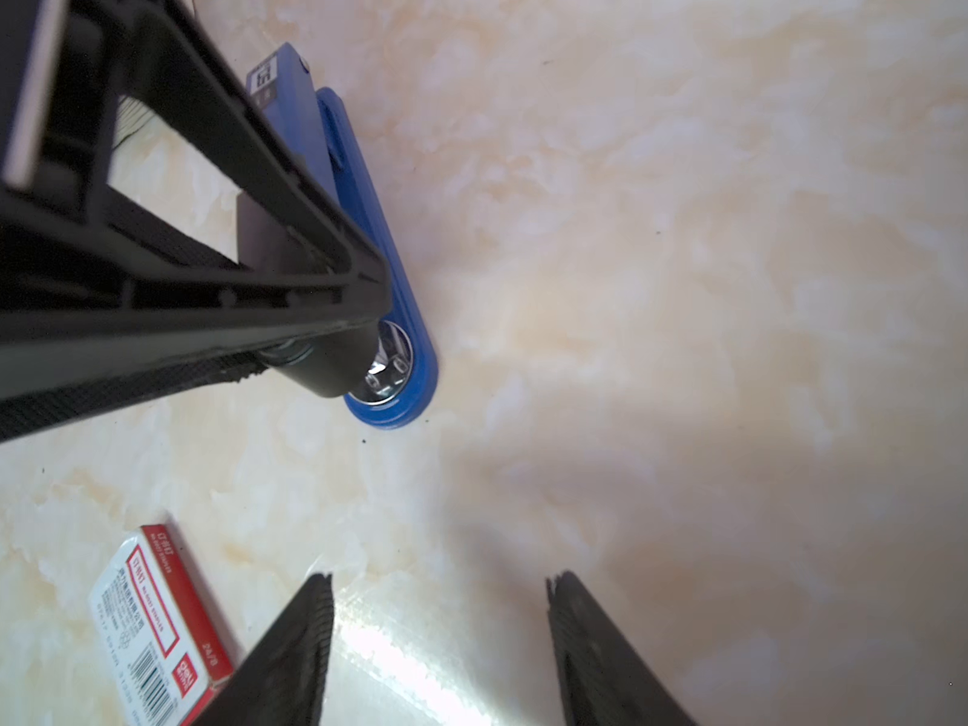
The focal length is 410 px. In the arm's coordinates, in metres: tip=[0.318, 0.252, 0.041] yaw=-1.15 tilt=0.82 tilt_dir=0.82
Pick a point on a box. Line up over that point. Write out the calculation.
Box: at (155, 628)
Where the gripper would land: (478, 568)
Offset right in the picture ≈ -0.125 m
Offset up in the picture ≈ -0.024 m
Picture right, in the arm's axes = (cos(yaw), sin(yaw)) = (cos(-1.15), sin(-1.15)) = (0.408, -0.913)
Picture up, in the arm's axes = (-sin(yaw), cos(yaw)) = (0.913, 0.408)
Move = offset right · picture right + offset up · picture up = -0.125 · (0.408, -0.913) + (-0.024) · (0.913, 0.408) = (-0.073, 0.104) m
Goal = tip + move = (0.318, 0.252) + (-0.073, 0.104) = (0.245, 0.356) m
Length of the move = √((-0.073)² + 0.104²) = 0.127 m
Already lined up (within 0.02 m)? 0.127 ≥ 0.02, so no
